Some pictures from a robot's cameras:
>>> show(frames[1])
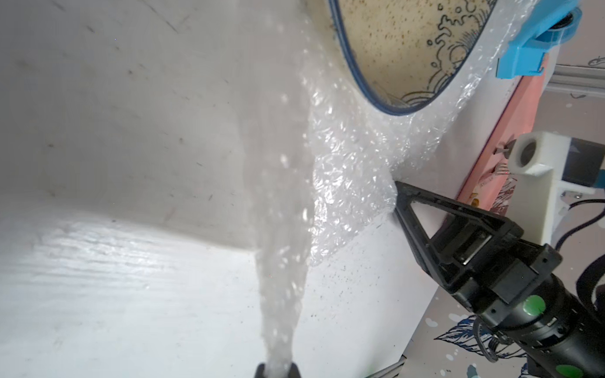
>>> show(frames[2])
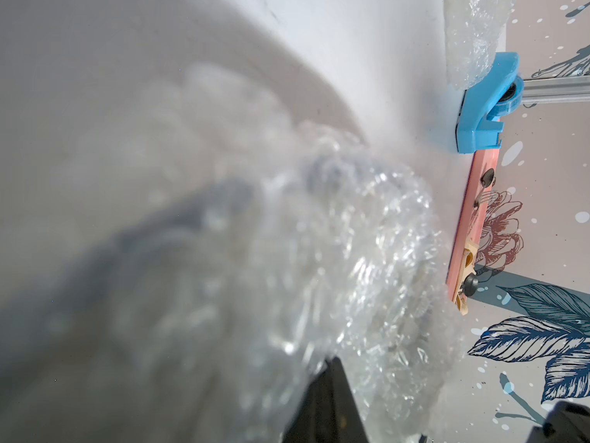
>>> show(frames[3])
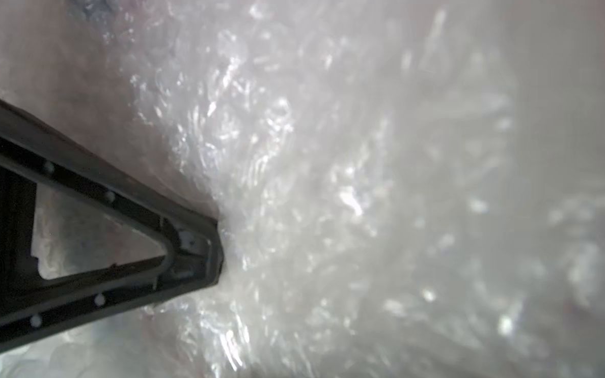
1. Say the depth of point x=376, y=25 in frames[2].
It's roughly 10.9 cm from the lens.
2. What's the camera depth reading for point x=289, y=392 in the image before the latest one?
Its depth is about 7.6 cm.
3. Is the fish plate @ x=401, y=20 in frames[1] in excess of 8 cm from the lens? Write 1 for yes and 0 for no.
1
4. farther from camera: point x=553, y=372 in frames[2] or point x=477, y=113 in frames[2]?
point x=553, y=372 in frames[2]
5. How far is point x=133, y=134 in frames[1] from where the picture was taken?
I'd estimate 9.6 cm.
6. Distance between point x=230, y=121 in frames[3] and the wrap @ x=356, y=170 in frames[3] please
Looks like 3.5 cm.
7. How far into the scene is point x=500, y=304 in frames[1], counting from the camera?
Depth: 21.7 cm.
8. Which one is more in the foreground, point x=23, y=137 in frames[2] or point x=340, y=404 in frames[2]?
Going with point x=23, y=137 in frames[2].
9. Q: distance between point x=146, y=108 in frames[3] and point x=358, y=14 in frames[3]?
About 6.3 cm apart.
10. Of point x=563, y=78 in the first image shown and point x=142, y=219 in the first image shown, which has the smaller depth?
Point x=142, y=219 in the first image shown, I think.
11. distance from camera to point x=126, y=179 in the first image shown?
The camera is 9.9 cm from point x=126, y=179 in the first image shown.
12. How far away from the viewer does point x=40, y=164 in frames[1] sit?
Approximately 8.0 cm.
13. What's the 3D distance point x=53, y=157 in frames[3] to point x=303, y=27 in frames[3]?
About 6.5 cm, straight-line.
